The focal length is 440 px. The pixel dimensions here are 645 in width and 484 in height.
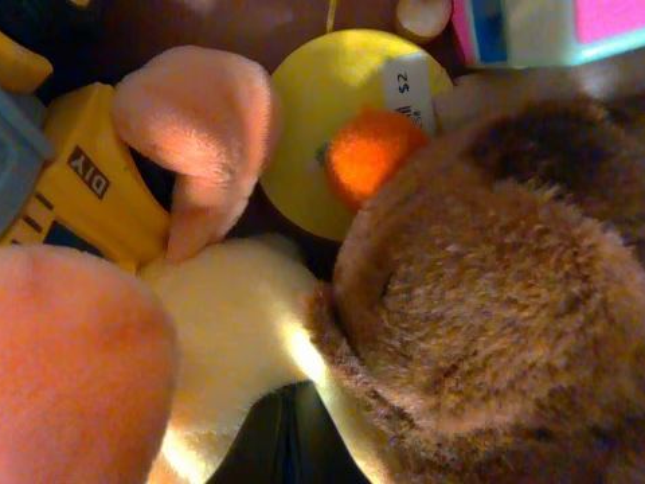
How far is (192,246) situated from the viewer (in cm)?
9.6

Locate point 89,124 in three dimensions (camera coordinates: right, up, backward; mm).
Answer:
(-43, 22, -77)

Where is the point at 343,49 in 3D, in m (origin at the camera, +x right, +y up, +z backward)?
(0.005, 0.044, -0.100)

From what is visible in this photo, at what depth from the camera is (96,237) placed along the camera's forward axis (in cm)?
8.2

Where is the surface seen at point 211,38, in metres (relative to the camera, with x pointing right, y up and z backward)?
(-0.027, 0.050, -0.105)

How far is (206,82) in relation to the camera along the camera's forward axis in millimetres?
86

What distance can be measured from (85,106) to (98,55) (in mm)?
39

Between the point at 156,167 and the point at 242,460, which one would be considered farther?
the point at 156,167

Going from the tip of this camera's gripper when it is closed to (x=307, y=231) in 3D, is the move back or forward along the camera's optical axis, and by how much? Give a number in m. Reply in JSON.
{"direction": "forward", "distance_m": 0.023}

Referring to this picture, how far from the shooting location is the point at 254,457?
0.199 ft

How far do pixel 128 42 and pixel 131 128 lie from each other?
0.037m

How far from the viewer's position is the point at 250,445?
0.064m

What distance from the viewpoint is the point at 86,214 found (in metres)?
0.079

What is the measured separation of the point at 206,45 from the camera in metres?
0.105

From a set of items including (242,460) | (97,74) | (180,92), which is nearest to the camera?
(242,460)

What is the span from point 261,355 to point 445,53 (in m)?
0.079

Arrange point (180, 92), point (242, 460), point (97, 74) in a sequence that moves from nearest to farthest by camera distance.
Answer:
point (242, 460)
point (180, 92)
point (97, 74)

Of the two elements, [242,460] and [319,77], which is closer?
[242,460]

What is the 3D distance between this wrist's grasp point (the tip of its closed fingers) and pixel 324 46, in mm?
79

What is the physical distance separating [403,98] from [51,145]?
0.073 m

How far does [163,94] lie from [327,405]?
0.068 metres

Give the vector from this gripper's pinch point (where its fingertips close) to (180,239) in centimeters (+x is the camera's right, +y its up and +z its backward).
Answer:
(-2.4, 3.4, -0.1)

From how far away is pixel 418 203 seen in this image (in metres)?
0.073

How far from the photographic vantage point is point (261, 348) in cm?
8.9

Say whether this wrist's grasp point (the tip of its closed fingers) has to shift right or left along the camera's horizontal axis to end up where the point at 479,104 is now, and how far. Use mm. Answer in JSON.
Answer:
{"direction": "right", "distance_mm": 43}
